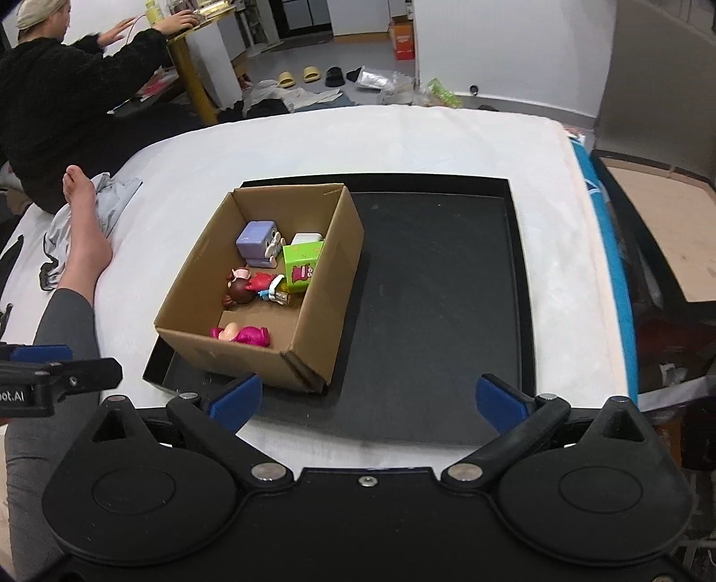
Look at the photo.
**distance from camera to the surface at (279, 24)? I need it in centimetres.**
The distance from the camera to the surface at (279, 24) is 234.3 cm.

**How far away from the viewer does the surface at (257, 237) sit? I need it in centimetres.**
From where the picture was taken, the surface at (257, 237) is about 37.8 cm away.

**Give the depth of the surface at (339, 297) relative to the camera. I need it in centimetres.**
From the viewpoint of this photo, the surface at (339, 297) is 32.3 cm away.

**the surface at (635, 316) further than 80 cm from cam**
no

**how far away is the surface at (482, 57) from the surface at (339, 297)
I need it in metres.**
In the real scene, the surface at (339, 297) and the surface at (482, 57) are separated by 1.437 m, point to point.

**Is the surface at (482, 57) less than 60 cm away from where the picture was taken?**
no

